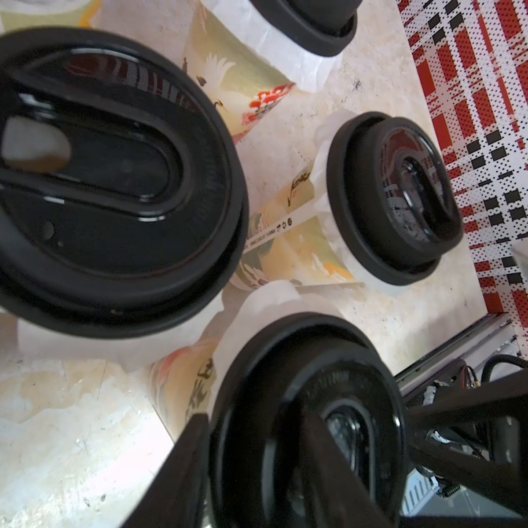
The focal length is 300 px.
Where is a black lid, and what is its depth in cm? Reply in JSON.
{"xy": [100, 244], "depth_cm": 7.4}
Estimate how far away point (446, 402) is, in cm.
15.8
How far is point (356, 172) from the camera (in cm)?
14.2
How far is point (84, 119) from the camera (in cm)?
7.8
